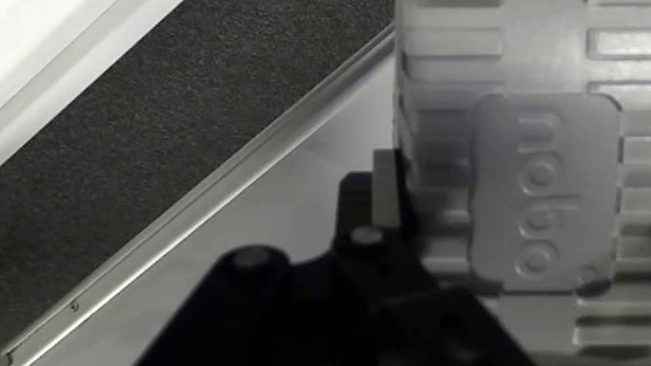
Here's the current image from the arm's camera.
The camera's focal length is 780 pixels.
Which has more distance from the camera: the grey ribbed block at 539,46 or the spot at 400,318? the grey ribbed block at 539,46
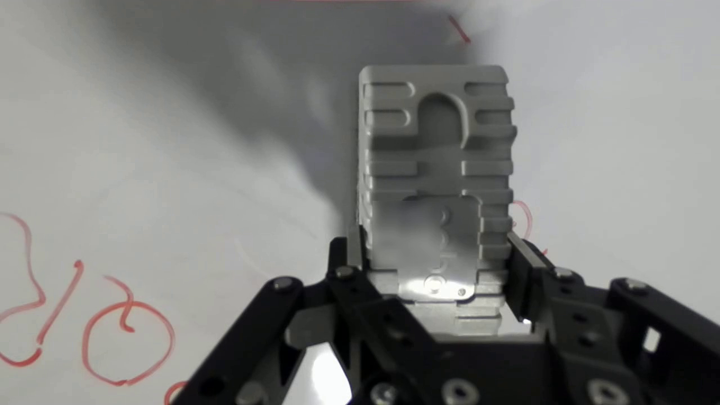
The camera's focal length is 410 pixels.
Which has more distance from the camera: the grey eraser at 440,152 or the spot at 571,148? the spot at 571,148
